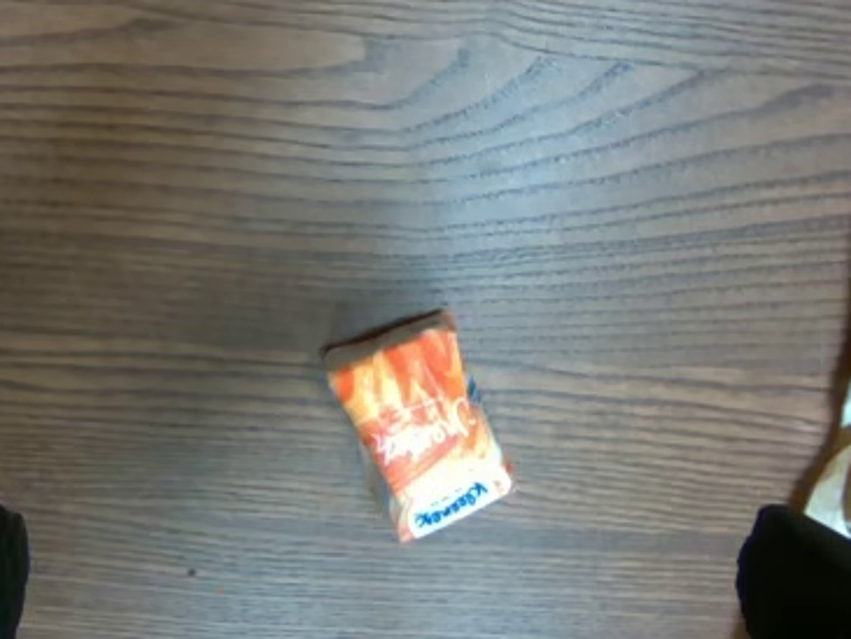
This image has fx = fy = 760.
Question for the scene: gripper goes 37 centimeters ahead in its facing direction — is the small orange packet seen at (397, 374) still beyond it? Nope
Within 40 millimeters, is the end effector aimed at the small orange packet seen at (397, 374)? Nope
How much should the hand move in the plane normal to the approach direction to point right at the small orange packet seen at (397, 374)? Right 0.8 centimeters and down 8.2 centimeters
